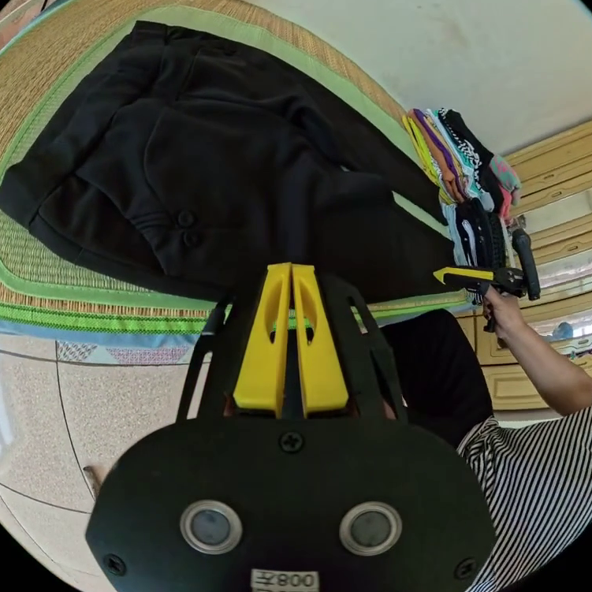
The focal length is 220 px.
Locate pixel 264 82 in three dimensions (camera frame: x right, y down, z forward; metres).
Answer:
(-0.066, -0.448, 0.327)

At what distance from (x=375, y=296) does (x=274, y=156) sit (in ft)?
1.066

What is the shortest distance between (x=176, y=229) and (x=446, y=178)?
3.952 ft

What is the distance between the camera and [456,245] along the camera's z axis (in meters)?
0.920

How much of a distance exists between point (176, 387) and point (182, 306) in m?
0.793

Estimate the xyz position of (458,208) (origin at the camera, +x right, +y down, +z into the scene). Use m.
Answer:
(0.822, -0.419, 0.879)

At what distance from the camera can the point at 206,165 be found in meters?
0.251

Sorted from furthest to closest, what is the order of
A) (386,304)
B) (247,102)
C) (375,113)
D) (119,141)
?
1. (375,113)
2. (386,304)
3. (247,102)
4. (119,141)

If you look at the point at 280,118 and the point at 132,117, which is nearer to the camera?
the point at 132,117

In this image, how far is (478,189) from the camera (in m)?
0.904

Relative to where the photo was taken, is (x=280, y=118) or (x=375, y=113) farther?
(x=375, y=113)

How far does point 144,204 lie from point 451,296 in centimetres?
94.8

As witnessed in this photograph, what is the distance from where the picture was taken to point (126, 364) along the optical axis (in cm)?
72.6

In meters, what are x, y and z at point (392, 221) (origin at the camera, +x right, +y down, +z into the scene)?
(0.256, -0.194, 0.530)

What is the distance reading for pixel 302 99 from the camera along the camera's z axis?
0.325 metres

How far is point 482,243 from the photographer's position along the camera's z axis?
2.663ft

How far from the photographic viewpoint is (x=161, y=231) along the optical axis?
0.220 meters

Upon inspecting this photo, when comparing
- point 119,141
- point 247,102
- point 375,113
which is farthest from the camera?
point 375,113

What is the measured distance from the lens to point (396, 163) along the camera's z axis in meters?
0.683

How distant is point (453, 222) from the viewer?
0.910 metres

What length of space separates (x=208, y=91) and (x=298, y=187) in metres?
0.238

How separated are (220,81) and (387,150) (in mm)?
646

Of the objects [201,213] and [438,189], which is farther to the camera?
[438,189]
